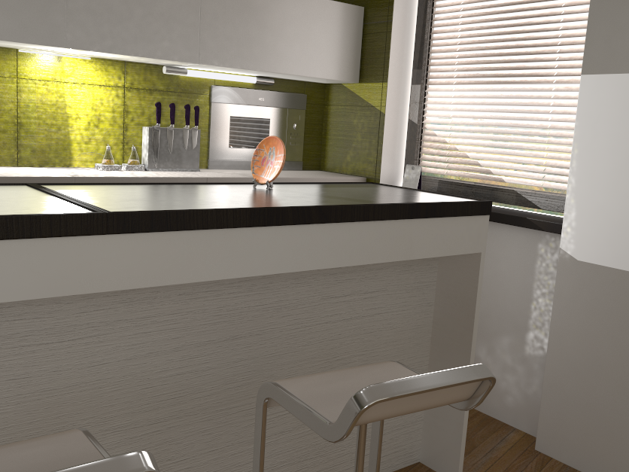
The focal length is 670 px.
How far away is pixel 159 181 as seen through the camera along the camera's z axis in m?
3.12

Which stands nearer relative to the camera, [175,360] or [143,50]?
[175,360]

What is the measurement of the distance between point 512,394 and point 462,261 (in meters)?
0.99

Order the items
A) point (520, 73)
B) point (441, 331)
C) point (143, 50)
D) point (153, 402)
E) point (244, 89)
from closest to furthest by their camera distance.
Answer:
point (153, 402), point (441, 331), point (143, 50), point (520, 73), point (244, 89)

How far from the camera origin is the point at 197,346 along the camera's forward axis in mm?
2052

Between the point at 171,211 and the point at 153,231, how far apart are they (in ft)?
0.22

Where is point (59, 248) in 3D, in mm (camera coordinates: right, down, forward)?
(-589, 28, 1537)

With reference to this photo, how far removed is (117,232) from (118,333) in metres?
0.40

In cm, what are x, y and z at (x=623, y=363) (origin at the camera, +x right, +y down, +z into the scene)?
(123, 51, 266)

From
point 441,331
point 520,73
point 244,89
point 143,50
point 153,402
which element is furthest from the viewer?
point 244,89

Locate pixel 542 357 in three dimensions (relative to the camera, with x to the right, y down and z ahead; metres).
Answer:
(1.05, 0.56, 3.07)

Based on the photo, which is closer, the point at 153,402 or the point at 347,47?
the point at 153,402

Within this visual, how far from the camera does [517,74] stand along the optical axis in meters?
3.33

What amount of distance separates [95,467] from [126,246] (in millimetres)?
734

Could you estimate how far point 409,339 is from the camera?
2653mm

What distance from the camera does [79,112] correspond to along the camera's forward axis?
3294 mm

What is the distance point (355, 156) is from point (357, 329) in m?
1.75

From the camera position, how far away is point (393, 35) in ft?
12.3

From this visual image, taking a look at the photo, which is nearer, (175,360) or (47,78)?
(175,360)

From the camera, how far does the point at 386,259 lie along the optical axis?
2203 mm

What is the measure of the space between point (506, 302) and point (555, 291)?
0.36 m

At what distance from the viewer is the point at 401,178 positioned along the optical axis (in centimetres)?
396

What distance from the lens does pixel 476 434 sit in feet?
10.2
